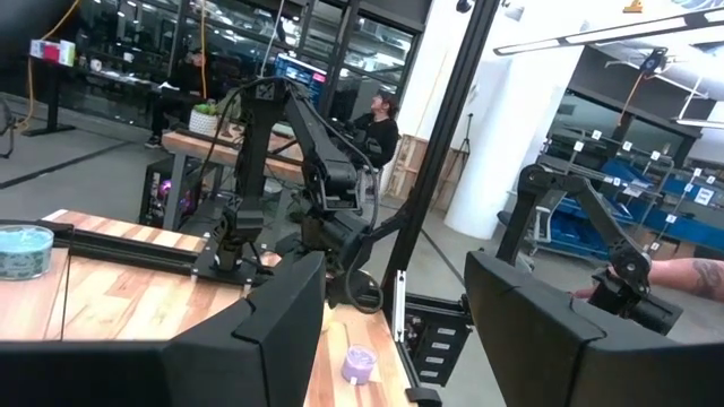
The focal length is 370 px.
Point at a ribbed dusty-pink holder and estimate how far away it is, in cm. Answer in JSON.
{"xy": [360, 360], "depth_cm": 64.2}
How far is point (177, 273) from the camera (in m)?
0.773
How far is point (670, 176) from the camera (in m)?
3.841
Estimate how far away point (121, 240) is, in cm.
79.9
